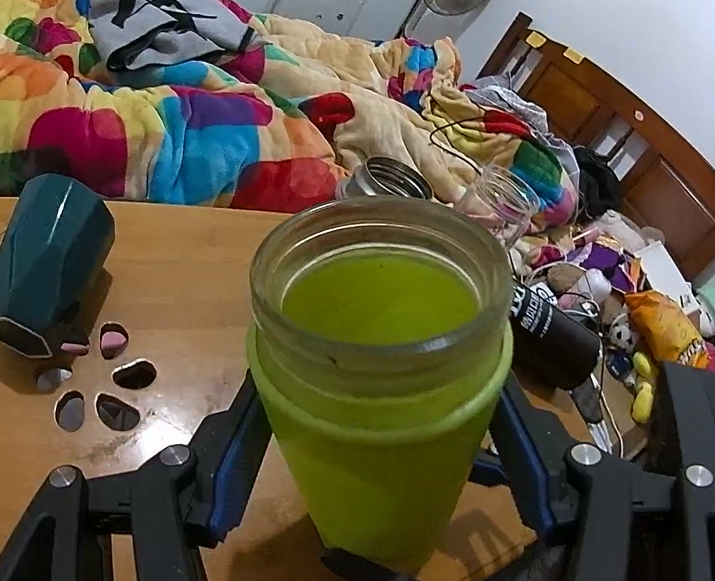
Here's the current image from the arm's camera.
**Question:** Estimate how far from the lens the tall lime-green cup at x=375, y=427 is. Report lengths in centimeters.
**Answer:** The depth is 7 centimeters.

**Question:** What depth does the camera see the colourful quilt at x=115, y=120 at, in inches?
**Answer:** Looks like 16 inches.

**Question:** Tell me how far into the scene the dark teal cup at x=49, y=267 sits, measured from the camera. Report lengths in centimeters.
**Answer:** Somewhere near 17 centimeters.

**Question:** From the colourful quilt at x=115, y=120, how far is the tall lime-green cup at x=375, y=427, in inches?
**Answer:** It comes to 20 inches.

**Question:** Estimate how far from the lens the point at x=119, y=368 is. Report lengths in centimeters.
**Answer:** It's 21 centimeters away.

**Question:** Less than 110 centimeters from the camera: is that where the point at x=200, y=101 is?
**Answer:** Yes

